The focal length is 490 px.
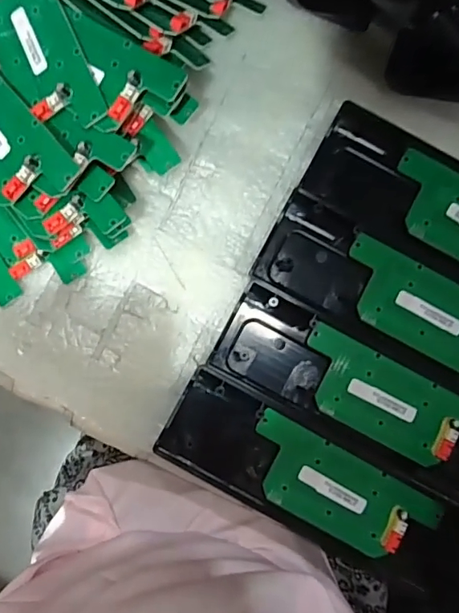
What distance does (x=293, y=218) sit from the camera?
0.35 meters

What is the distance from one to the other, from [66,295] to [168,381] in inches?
3.70

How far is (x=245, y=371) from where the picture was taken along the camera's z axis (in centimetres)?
34.0

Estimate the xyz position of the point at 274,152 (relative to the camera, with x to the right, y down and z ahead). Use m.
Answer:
(0.032, -0.111, 0.359)

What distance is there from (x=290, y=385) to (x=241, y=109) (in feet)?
0.66

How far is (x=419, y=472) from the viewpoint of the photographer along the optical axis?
1.188 feet

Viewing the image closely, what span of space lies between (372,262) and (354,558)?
0.671ft

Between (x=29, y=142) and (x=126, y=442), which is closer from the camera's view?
(x=29, y=142)

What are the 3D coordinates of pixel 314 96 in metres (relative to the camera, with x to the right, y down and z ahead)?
(0.061, -0.152, 0.364)

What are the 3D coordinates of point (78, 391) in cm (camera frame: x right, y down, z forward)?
(-10.6, 6.0, 33.5)

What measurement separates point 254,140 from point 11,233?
18.4 cm

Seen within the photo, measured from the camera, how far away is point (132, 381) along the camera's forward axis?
33.7 cm

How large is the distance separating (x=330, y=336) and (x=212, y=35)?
0.762ft

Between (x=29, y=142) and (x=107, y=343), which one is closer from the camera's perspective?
(x=29, y=142)

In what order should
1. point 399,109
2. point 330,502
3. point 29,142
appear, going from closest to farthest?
point 29,142, point 330,502, point 399,109

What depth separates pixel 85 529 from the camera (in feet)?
1.35

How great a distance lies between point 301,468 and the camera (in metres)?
0.33

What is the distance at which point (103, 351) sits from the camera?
0.34m

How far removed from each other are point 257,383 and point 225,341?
38 millimetres

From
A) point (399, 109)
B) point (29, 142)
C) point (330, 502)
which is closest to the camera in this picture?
point (29, 142)

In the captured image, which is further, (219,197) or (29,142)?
(219,197)

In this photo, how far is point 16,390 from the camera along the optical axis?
0.34m

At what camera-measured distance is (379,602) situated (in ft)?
1.48
